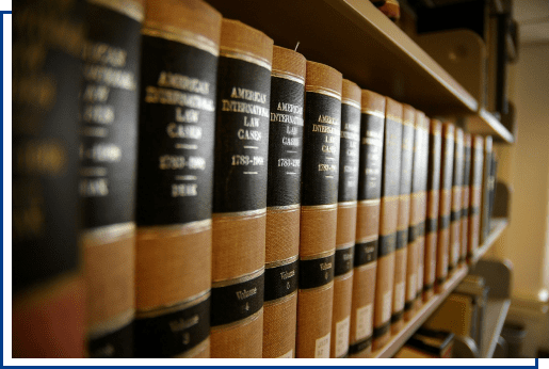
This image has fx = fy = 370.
What's the distance to the thick book near (x=240, y=192) from the camera position? In inches, please. Tell me briefly.

Approximately 8.2 inches.

